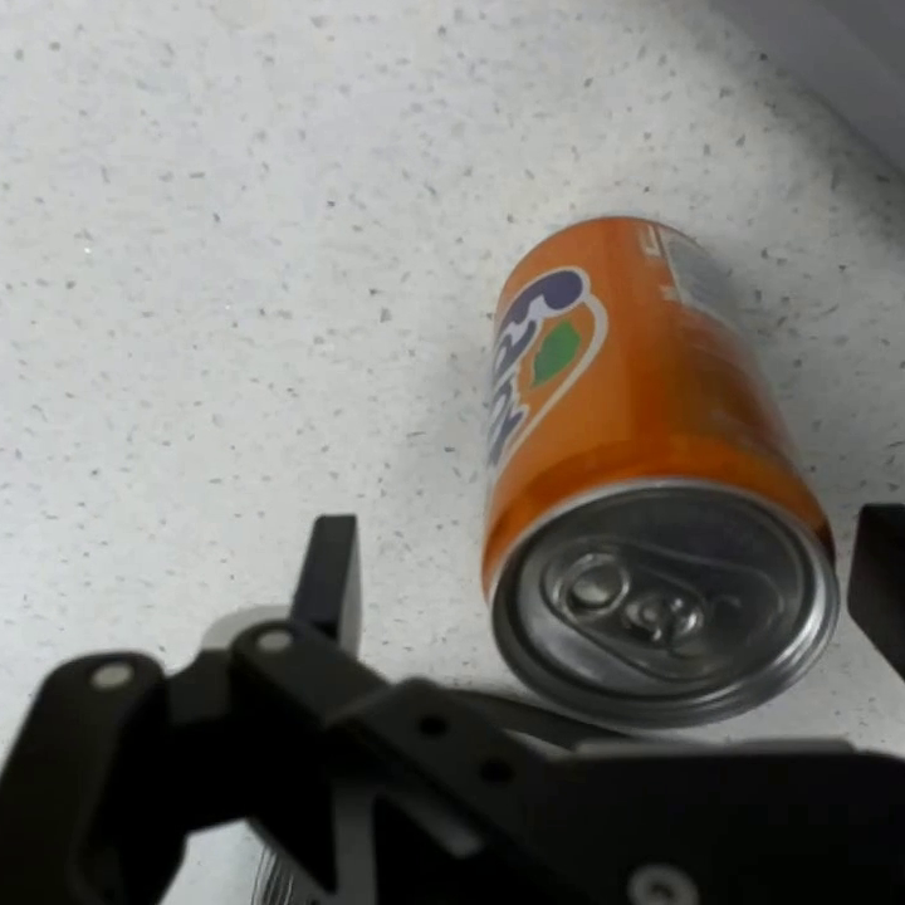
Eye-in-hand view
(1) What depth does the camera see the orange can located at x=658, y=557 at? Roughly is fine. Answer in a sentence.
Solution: Looking through the camera, the orange can located at x=658, y=557 is about 14 cm away.
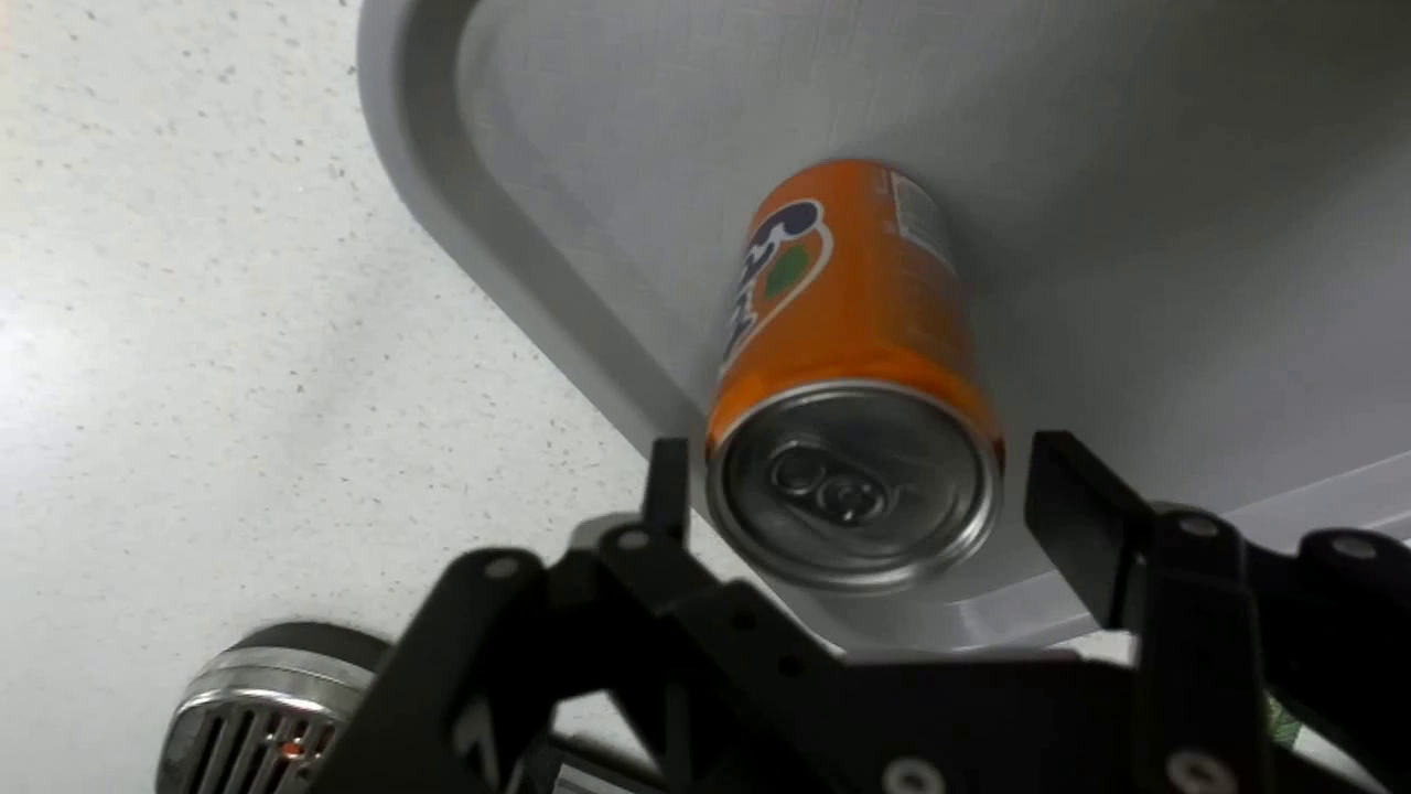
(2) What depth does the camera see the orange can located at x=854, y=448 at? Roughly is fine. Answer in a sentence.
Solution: Looking through the camera, the orange can located at x=854, y=448 is about 14 cm away.
